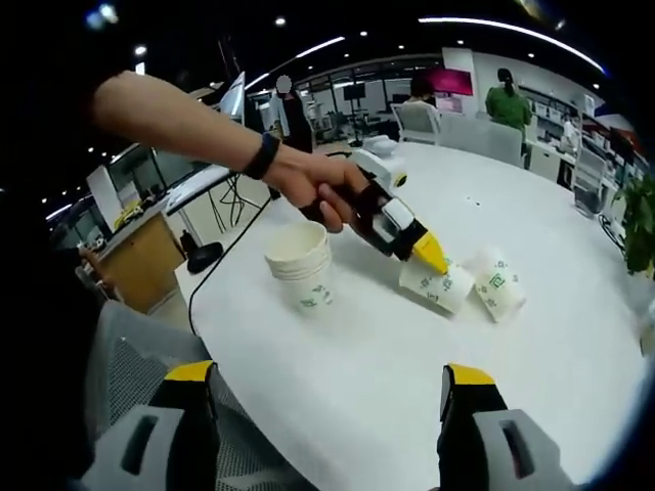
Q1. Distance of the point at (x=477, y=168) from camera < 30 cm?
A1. No.

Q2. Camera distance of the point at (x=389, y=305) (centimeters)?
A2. I'd estimate 27.4 cm.

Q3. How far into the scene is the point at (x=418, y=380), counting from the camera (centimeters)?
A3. I'd estimate 19.0 cm.

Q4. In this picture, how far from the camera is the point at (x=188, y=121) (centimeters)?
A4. Estimated at 15.9 cm.

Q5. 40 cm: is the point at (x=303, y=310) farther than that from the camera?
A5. No.

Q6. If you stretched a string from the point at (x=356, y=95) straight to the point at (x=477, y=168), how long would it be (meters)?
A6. 3.418 m or so.

